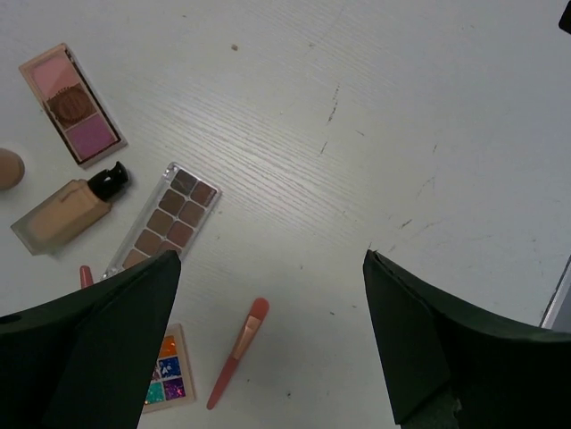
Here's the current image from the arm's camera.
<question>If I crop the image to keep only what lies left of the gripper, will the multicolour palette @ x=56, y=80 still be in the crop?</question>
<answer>Yes</answer>
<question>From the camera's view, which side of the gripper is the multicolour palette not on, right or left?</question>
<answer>Right</answer>
